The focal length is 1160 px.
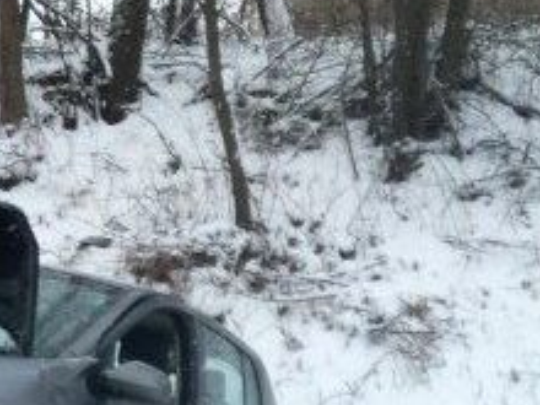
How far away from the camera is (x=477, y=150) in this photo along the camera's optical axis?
13.0 metres

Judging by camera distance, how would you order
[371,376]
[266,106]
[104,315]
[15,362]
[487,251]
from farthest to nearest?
[266,106], [487,251], [371,376], [104,315], [15,362]

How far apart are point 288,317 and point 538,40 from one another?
5.97 m

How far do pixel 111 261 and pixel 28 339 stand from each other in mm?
6447

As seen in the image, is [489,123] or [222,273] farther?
[489,123]

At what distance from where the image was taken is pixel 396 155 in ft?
41.8

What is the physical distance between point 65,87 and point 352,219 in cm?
393

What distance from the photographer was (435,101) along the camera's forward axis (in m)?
13.2

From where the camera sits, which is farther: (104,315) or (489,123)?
(489,123)

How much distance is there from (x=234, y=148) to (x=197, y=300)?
5.15 feet

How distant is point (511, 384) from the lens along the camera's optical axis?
959cm

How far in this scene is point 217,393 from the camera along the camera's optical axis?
5.83m

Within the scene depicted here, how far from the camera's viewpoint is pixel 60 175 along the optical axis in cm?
1223

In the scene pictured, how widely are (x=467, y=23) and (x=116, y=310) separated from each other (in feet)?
31.1

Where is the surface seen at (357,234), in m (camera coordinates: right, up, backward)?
(0.83, -0.32, -11.66)

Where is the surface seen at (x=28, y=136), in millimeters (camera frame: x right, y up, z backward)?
(-2637, 737, -12598)

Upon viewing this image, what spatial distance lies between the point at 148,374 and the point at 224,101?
22.8 feet

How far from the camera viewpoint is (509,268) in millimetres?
11205

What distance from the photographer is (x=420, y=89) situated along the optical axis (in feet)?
42.7

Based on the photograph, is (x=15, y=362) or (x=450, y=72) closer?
(x=15, y=362)

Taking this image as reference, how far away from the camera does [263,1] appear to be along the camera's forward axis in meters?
16.3

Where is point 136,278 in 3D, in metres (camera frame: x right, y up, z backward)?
(-1.24, -0.71, -10.78)

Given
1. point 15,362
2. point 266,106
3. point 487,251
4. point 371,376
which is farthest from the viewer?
point 266,106
